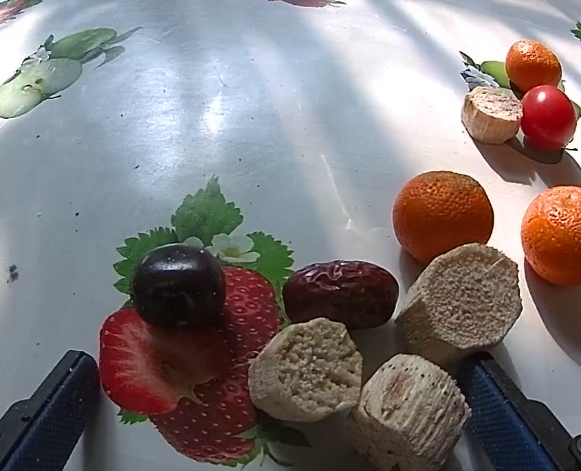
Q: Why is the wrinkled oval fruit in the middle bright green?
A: It isn't green; it's dark red.
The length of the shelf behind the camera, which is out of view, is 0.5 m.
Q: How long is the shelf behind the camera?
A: The shelf behind the camera is 0.5 m long.
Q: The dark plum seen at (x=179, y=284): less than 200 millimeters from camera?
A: Yep
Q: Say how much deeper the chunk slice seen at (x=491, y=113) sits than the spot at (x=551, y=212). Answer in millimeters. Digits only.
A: 39
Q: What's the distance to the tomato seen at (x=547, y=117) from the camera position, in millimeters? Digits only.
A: 154
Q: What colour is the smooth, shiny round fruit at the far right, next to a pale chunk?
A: The smooth, shiny round fruit is bright red.
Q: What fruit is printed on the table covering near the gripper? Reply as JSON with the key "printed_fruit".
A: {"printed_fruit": "strawberry"}
